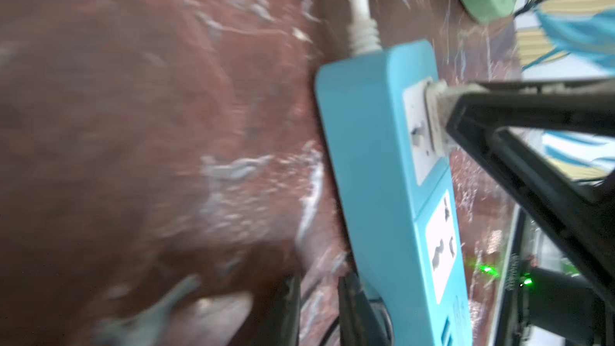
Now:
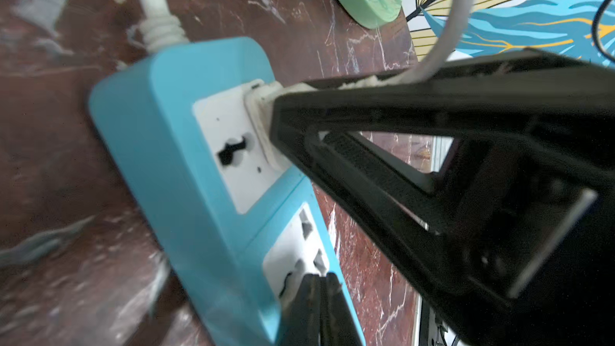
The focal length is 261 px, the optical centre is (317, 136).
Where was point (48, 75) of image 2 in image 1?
[257, 35]
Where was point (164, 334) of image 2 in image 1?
[304, 268]
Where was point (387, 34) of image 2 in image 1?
[493, 30]
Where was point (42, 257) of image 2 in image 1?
[243, 178]
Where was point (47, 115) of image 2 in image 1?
[253, 67]
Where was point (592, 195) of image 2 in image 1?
out of view
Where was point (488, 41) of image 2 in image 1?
out of view
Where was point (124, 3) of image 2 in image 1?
out of view
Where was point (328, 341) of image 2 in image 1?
moved
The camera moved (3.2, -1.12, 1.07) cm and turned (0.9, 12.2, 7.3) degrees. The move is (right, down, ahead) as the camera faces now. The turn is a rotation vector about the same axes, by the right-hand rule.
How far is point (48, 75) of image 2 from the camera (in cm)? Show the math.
In image 1: (257, 35)
Lens distortion: small, but non-square pixels can throw off triangulation
Depth ≈ 7.3 cm
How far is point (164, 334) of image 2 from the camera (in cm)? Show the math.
In image 1: (304, 268)
Lens distortion: small, but non-square pixels can throw off triangulation
Depth ≈ 8.9 cm
